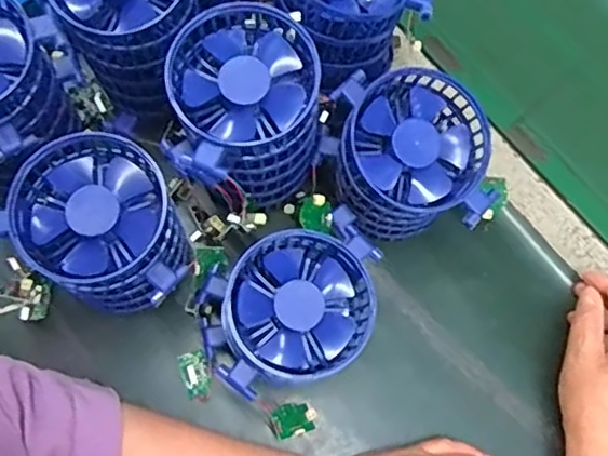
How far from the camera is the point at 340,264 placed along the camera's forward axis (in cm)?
40.1

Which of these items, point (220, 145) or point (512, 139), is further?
point (512, 139)

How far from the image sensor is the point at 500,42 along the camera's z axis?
0.699 meters

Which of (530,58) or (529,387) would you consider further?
(530,58)

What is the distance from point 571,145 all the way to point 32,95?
1.891ft

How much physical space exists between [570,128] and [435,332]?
35.7 cm

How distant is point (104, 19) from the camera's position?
402 mm

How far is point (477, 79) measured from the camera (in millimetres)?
720

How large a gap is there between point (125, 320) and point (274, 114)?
0.650 ft

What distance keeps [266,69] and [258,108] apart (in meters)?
0.024

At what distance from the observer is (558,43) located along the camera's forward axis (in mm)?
690

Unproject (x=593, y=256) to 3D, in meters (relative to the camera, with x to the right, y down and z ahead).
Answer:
(0.229, 0.023, 0.503)

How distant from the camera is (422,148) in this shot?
0.398 meters

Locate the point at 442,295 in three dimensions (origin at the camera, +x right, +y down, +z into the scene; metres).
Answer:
(0.109, 0.053, 0.498)

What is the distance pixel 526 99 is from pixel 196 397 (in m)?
0.498

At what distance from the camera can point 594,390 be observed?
42.3cm

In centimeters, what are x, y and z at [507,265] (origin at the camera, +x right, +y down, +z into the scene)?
(16.1, 3.0, 50.4)

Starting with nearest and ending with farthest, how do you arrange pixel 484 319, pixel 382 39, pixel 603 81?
pixel 382 39 → pixel 484 319 → pixel 603 81

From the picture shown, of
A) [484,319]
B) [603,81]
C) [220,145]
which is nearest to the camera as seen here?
[220,145]

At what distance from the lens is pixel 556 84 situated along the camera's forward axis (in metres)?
0.705

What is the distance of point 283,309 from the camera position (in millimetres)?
390

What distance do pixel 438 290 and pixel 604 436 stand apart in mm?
151

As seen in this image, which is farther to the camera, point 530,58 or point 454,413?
point 530,58
